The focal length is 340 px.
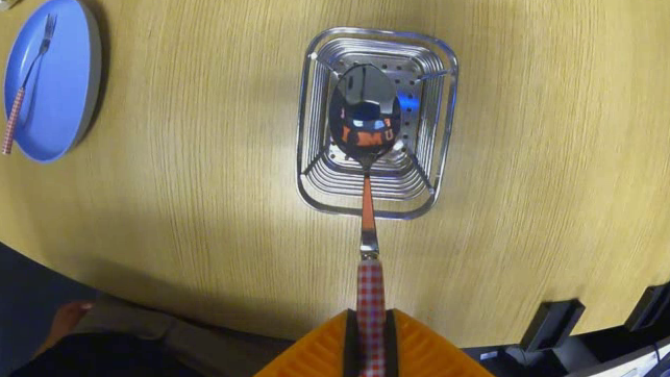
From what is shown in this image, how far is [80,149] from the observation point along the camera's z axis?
30.6 cm

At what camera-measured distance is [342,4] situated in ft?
0.748

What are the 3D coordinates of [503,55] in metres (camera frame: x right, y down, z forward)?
(0.129, -0.118, 0.222)

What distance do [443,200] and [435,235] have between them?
3.8cm

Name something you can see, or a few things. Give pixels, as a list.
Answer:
- wire cutlery holder (427, 120)
- spoon (367, 202)
- blue plate (55, 79)

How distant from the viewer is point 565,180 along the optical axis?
0.248 m

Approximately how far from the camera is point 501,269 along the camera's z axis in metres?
0.285

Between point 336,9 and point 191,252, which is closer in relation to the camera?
point 336,9

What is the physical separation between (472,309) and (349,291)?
12.6cm

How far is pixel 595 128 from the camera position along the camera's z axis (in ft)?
0.747

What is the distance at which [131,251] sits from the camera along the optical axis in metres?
0.340

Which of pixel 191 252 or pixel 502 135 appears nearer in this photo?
pixel 502 135

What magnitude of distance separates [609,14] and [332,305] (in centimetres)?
41.5

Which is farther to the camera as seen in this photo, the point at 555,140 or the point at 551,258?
the point at 551,258

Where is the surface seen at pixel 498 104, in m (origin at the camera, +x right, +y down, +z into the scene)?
(0.126, -0.075, 0.236)

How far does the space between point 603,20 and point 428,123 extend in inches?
7.94

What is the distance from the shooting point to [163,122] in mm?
282

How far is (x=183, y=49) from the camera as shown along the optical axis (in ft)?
0.842
